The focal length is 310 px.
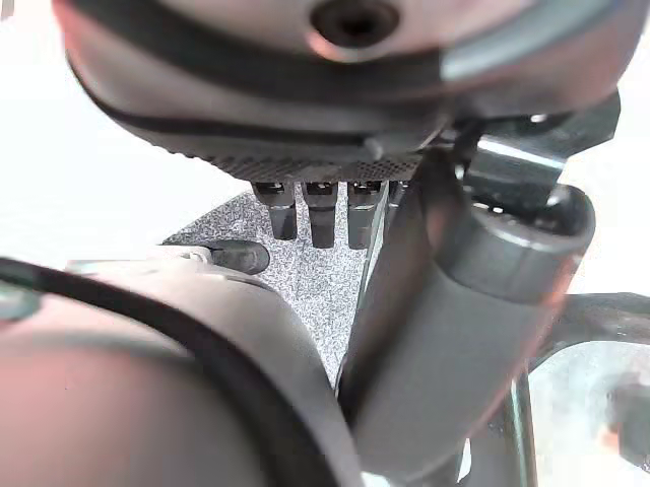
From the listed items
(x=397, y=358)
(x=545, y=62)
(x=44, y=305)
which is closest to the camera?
(x=545, y=62)

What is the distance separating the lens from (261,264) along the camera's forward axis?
604mm

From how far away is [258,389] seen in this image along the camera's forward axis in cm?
7.9

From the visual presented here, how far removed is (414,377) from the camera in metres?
0.067

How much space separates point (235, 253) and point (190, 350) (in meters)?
0.501

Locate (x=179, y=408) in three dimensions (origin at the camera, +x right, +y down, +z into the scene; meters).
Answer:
(-0.037, 0.035, 0.071)

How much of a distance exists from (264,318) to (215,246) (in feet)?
1.651

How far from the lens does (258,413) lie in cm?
7.5

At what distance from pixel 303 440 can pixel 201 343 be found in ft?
0.131

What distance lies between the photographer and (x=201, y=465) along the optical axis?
0.063 meters

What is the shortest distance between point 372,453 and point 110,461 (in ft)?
0.197

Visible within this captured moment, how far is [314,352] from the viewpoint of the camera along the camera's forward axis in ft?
0.365

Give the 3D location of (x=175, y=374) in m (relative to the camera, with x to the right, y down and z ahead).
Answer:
(-0.042, 0.030, 0.078)

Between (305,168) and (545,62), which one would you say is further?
(305,168)

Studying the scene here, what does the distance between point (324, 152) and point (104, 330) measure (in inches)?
3.19

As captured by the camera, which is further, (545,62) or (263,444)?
(263,444)

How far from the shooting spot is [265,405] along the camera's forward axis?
76 millimetres

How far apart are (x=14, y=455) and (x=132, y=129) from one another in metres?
0.065

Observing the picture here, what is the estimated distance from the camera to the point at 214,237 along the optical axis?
0.590 metres

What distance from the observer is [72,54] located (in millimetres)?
50

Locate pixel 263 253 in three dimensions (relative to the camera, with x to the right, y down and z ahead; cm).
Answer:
(-15.5, -0.6, 60.9)

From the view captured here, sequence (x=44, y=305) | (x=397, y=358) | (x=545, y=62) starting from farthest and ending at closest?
(x=44, y=305), (x=397, y=358), (x=545, y=62)
